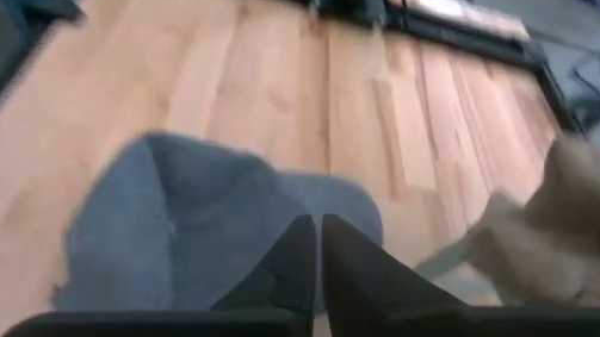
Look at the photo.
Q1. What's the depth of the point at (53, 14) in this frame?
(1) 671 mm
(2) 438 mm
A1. 2

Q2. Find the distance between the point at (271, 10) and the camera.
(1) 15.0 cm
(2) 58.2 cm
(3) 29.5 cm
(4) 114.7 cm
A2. 2

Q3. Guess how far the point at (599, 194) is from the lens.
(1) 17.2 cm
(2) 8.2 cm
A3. 1

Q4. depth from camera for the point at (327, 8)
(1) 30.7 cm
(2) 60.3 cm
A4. 2

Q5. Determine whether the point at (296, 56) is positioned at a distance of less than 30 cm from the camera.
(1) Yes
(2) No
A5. 2

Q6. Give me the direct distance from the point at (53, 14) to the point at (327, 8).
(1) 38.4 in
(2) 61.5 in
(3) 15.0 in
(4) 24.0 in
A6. 3

